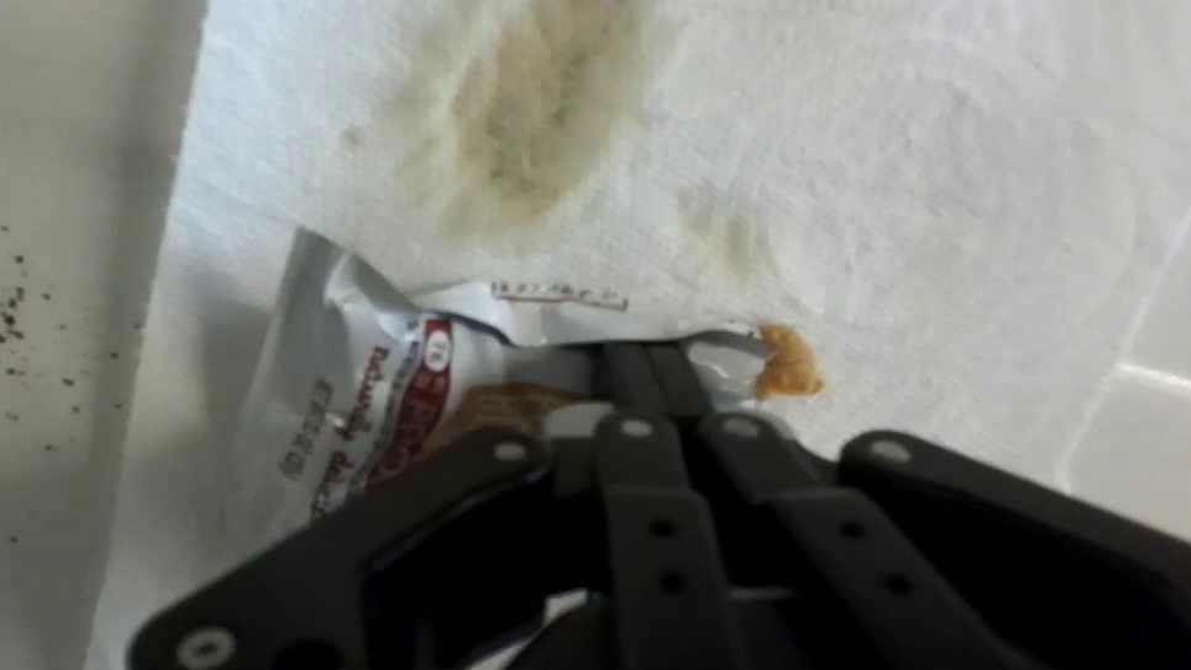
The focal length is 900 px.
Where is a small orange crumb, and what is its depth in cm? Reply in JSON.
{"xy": [788, 363], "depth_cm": 16.9}
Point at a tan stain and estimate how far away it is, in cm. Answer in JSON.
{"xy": [548, 97], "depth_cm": 15.5}
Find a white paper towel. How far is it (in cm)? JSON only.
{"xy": [903, 230], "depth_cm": 16.7}
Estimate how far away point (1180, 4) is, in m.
0.159
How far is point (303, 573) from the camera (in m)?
0.098
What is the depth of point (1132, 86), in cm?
16.2
